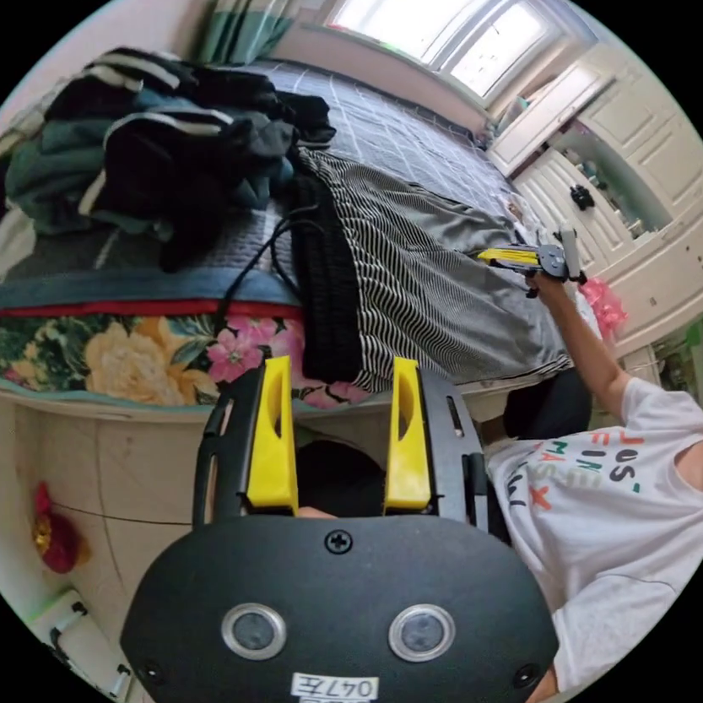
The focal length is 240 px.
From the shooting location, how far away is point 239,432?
76 mm

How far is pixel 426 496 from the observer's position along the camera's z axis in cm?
6.1

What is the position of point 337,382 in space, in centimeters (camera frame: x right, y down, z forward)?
(-1.2, 2.8, 21.1)

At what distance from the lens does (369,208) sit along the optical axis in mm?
261

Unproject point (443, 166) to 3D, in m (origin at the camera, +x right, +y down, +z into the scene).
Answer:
(0.333, -0.659, 0.665)

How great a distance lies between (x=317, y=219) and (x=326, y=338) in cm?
13.0

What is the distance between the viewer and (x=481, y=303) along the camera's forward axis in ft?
1.056

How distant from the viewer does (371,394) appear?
23.7 cm

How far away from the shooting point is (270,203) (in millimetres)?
226

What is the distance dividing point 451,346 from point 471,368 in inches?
2.07

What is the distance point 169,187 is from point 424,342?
10.40 inches

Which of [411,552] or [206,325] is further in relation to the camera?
[206,325]

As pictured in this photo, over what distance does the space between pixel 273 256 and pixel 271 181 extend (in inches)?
3.75

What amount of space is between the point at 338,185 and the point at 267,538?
32.4 centimetres

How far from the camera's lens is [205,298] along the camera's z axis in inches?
6.26

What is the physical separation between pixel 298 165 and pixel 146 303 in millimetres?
248

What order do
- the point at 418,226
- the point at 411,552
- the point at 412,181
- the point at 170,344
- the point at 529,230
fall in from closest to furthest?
1. the point at 411,552
2. the point at 170,344
3. the point at 418,226
4. the point at 412,181
5. the point at 529,230

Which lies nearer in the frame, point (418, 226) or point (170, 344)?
point (170, 344)

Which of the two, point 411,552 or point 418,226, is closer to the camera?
point 411,552

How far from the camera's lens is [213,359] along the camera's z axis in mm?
161

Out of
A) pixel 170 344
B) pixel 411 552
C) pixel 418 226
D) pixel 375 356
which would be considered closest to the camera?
pixel 411 552

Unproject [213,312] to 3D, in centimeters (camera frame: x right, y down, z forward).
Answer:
(-10.5, -3.0, 16.2)

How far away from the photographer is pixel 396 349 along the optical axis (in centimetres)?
22.6
